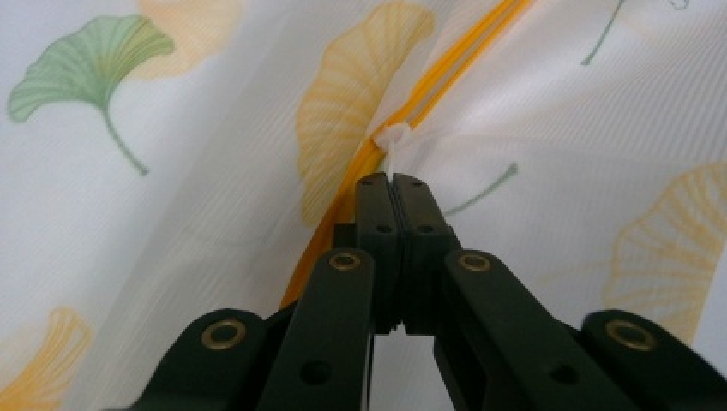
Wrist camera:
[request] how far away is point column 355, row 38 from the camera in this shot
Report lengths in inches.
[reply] 5.0 in
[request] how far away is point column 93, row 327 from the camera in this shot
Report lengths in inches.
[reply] 4.3 in
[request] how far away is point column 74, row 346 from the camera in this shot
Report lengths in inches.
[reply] 4.2 in
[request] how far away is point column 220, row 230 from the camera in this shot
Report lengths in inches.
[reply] 4.4 in
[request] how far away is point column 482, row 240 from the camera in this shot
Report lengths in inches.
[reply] 4.8 in
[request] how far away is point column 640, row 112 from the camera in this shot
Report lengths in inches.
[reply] 5.5 in
